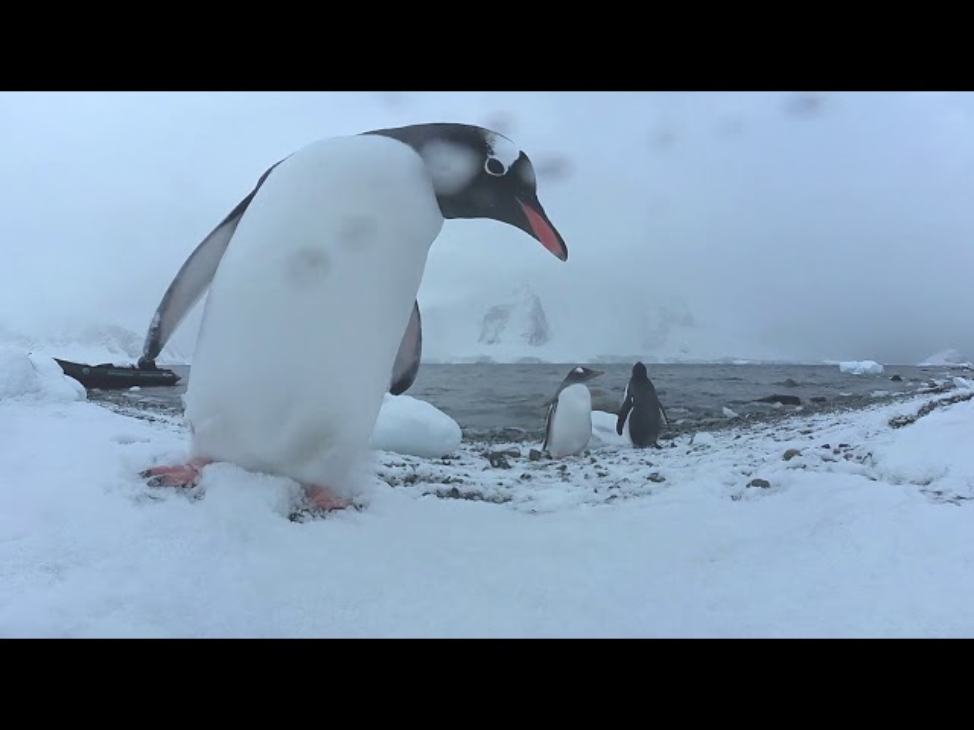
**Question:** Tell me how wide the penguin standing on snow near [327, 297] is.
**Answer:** 30.3 cm

